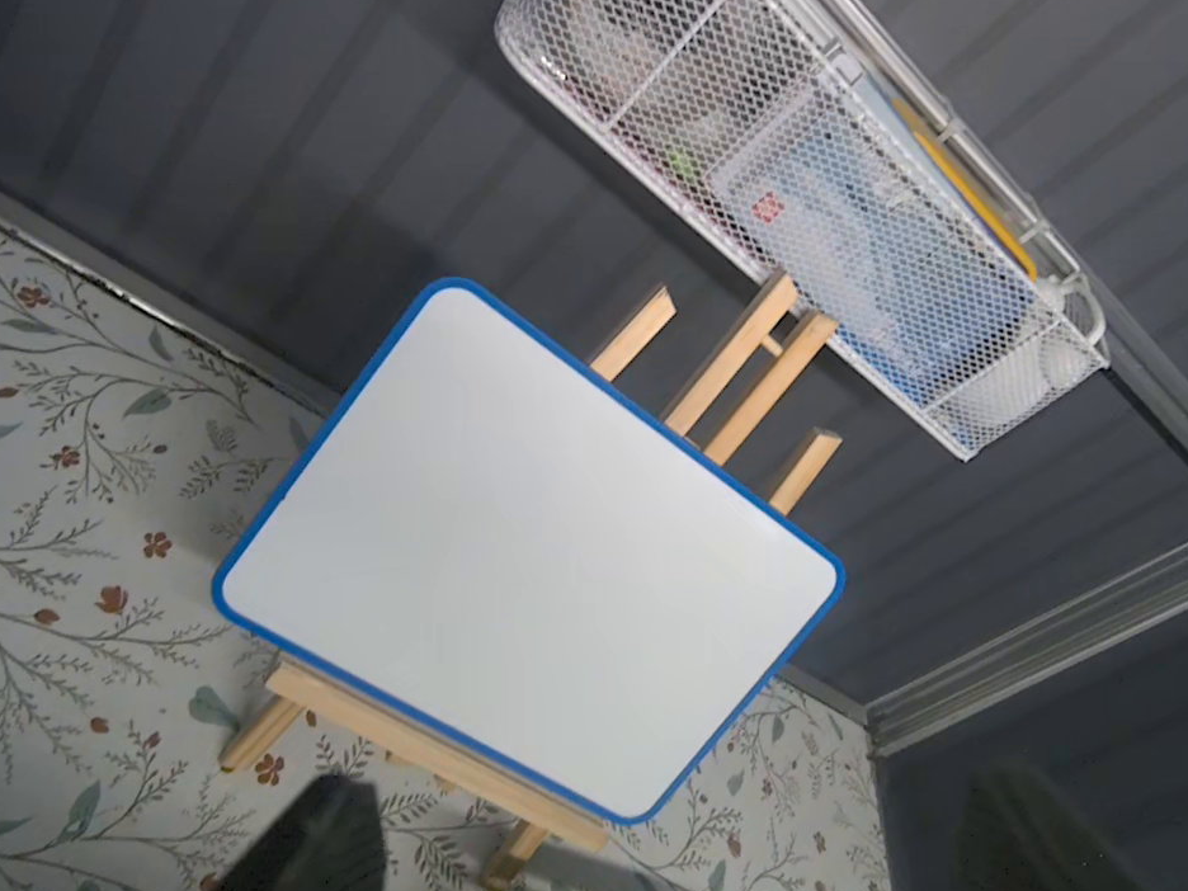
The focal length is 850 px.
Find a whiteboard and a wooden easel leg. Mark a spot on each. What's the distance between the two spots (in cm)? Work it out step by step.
Whiteboard: at (499, 554), depth ~ 46.5 cm
Wooden easel leg: at (262, 732), depth ~ 47.2 cm
Difference across the image ~ 16.3 cm
Depth difference = 47.2 - 46.5 = 0.7 cm
Total distance = sqrt(difference across the image**2 + depth difference**2) = sqrt(16.3**2 + 0.7**2) = 16.3 cm
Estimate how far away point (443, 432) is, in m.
0.438
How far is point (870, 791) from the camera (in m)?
0.874
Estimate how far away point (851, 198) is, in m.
0.471
